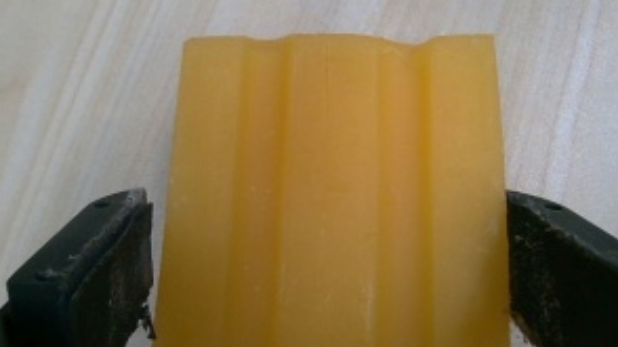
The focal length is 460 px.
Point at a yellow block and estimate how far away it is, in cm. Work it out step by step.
Position in the image: (333, 305)
Edge pixels: (167, 237), (505, 237)
Size in pixels = 505 - 167 = 338 px
Physical size: about 6.6 cm
Distance = focal length * physical size / size in pixels = 460 * 6.6 / 338 = 9.0 cm
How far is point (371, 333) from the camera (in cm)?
8.8
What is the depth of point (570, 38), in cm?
12.7
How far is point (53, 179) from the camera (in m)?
0.135
